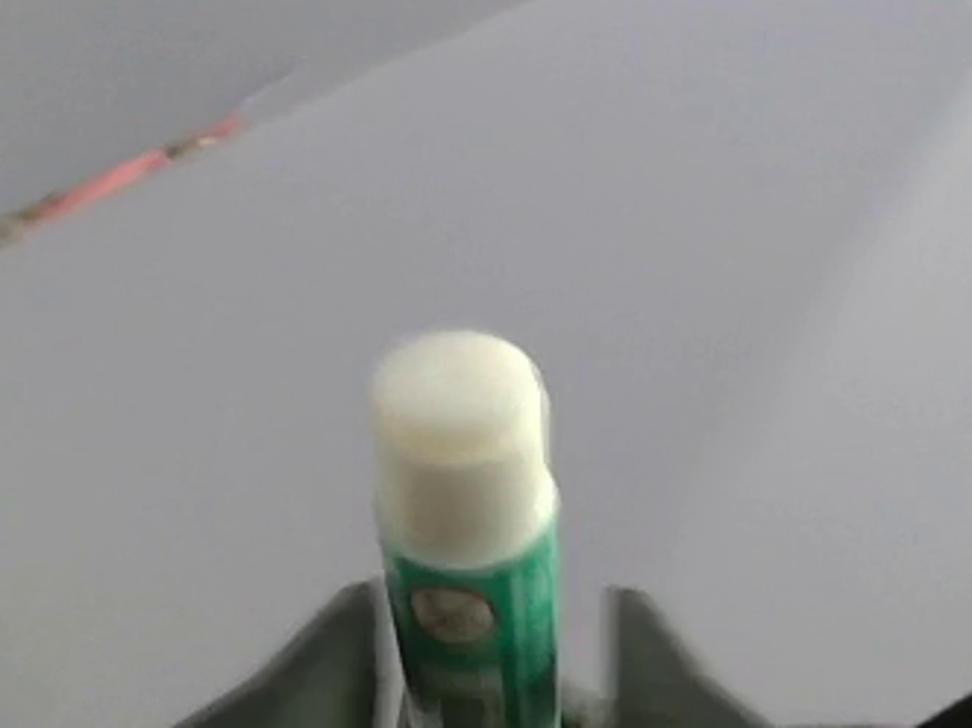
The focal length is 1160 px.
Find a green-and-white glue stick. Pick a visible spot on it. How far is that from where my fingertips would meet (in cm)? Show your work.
Where the fingertips would meet: pixel (498, 612), depth ≈ 14.9 cm
Green-and-white glue stick: pixel (459, 400), depth ≈ 10.8 cm
Forward = object depth − fingertip depth = 10.8 − 14.9 = -4.1 cm
Right of the fingertips ≈ -0.2 cm
Down from the fingertips ≈ -2.5 cm
Total distance = √(forward² + right² + down²) = √((-4.1)² + (-0.2)² + (-2.5)²) = 4.8 cm
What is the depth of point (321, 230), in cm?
87.2
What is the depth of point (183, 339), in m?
0.868
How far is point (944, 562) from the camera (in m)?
0.792
